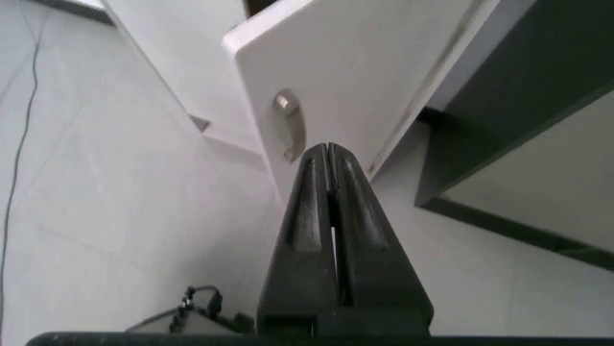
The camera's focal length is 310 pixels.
distance from camera to the surface at 177,298 = 38 inches
Distance (the surface at 250,152, the surface at 177,298) = 20 inches
the surface at 135,318 observed depth = 37 inches
depth of the surface at 224,301 = 38 inches
camera range to the surface at 384,193 = 42 inches
distance between the surface at 224,301 and the surface at 135,318 = 11 inches
the surface at 250,152 distance to camera = 43 inches
